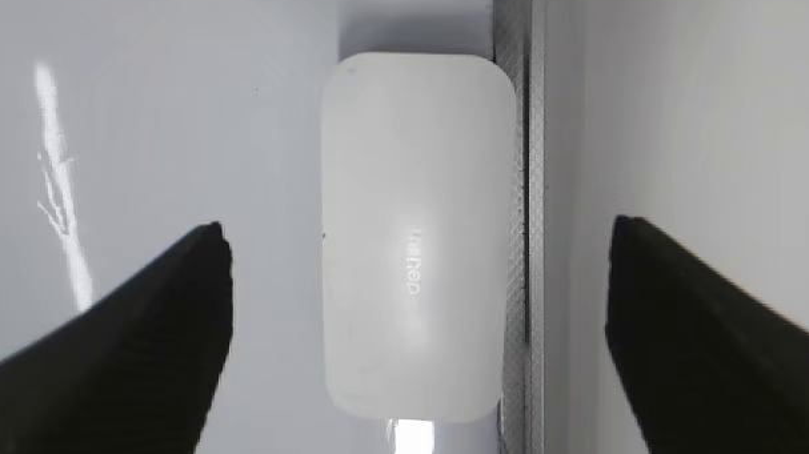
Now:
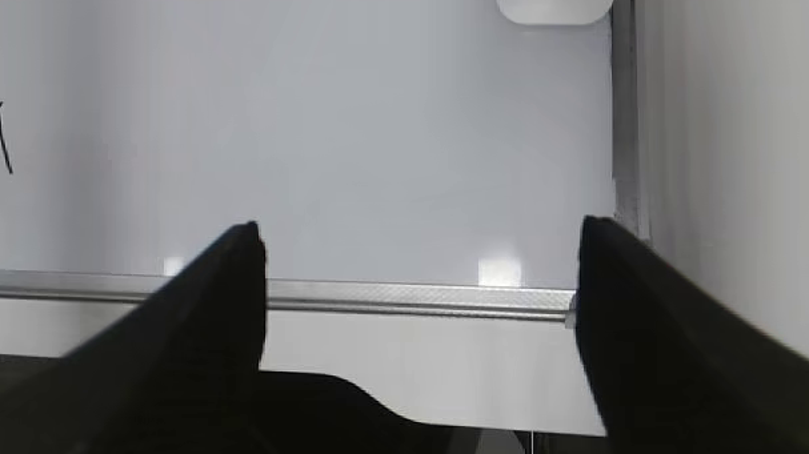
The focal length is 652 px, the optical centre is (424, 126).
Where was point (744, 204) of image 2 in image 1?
out of view
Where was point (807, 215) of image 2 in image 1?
out of view
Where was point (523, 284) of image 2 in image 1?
out of view
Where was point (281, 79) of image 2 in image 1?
hidden
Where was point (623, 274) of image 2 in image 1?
on the gripper
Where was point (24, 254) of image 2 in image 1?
out of view
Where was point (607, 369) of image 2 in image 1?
on the gripper
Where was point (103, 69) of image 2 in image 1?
out of view
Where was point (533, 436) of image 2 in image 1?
out of view
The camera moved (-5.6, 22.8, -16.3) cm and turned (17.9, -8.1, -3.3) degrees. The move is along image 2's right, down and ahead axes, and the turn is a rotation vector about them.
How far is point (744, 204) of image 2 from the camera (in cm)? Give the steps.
Same point in image 1: out of view, so can't triangulate
Estimated depth ≈ 35.6 cm
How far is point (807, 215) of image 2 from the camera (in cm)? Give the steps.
Same point in image 1: out of view, so can't triangulate
Estimated depth ≈ 34.9 cm
